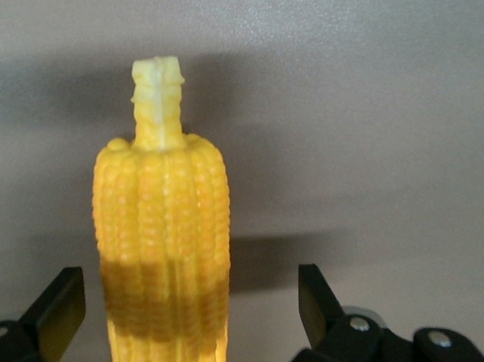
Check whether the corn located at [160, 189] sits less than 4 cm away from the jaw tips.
no

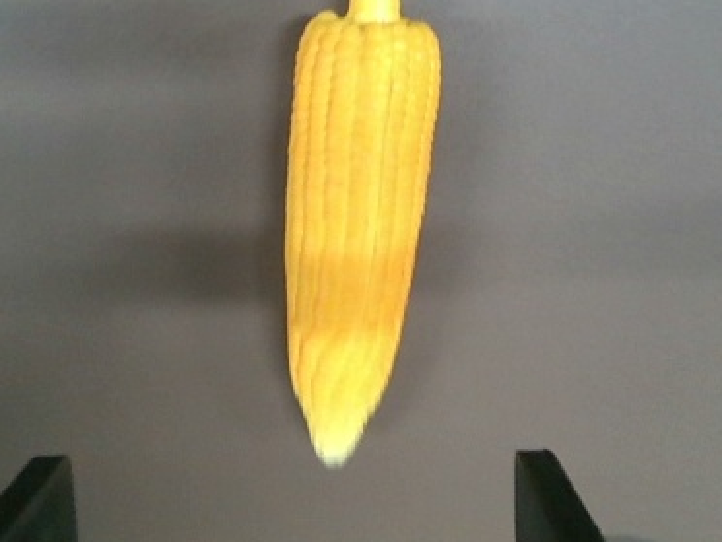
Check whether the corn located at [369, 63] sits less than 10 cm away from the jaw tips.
no

